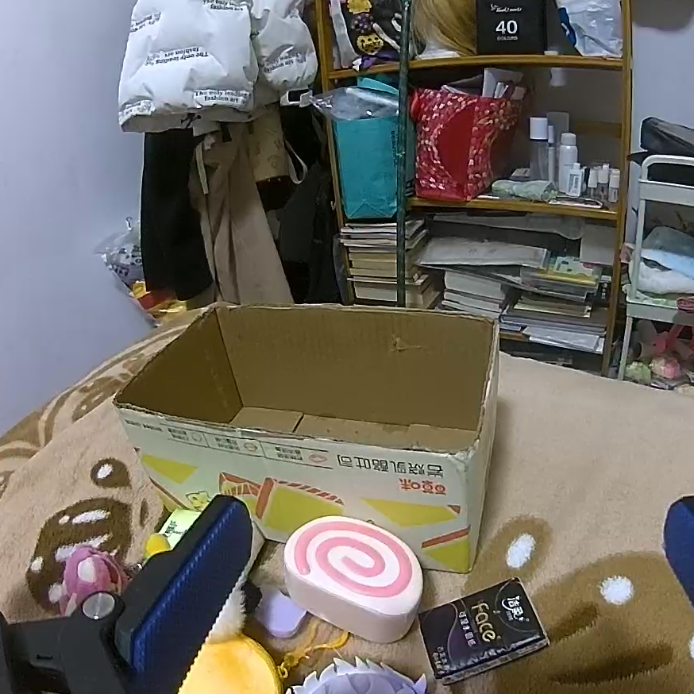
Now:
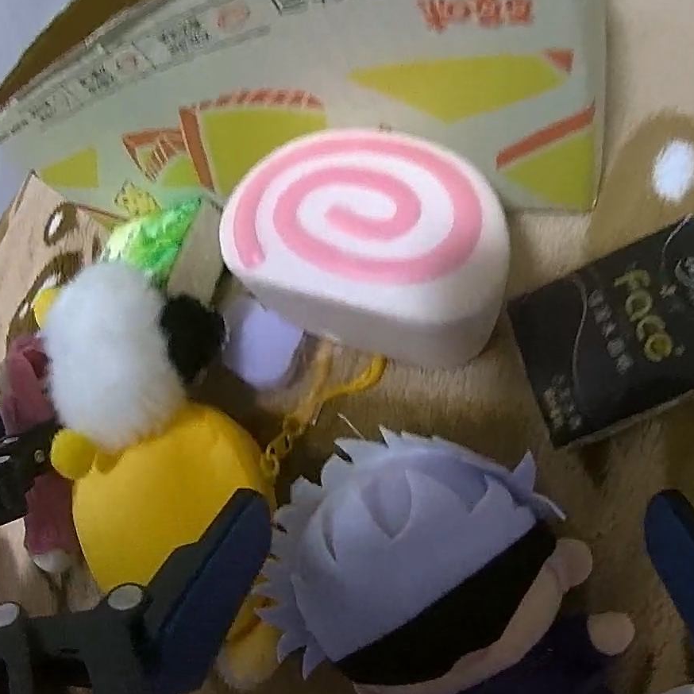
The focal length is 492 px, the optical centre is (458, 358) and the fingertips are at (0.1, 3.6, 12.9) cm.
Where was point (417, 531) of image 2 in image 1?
out of view
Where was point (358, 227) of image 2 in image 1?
[355, 568]
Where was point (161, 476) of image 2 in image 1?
[216, 664]
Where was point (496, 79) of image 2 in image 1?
[426, 512]
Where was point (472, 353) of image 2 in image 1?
[398, 636]
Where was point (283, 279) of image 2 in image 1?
[316, 583]
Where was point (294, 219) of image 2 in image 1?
[325, 557]
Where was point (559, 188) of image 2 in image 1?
[451, 561]
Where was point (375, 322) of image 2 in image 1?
[357, 610]
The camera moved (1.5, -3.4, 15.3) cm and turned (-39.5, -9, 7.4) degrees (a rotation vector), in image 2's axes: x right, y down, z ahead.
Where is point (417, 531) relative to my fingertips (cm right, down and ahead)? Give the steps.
Same point in image 1: out of view, so can't triangulate
Depth ≈ 10.1 cm
Right of the camera ≈ -0.9 cm
Down from the camera ≈ 3.7 cm
Offset = (right, down, depth) − fingertips = (-0.9, 3.7, 10.1) − (0.1, 3.6, 12.9) = (-1.0, 0.1, -2.8) cm
Between the fingers? maybe
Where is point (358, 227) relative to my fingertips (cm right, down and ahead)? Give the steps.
Same point in image 1: (355, 568)
Lens distortion: too large to triangulate
Depth ≈ 11.8 cm
Right of the camera ≈ -2.5 cm
Down from the camera ≈ -3.3 cm
Offset = (right, down, depth) − fingertips = (-2.5, -3.3, 11.8) − (0.1, 3.6, 12.9) = (-2.6, -6.9, -1.1) cm
Between the fingers? no
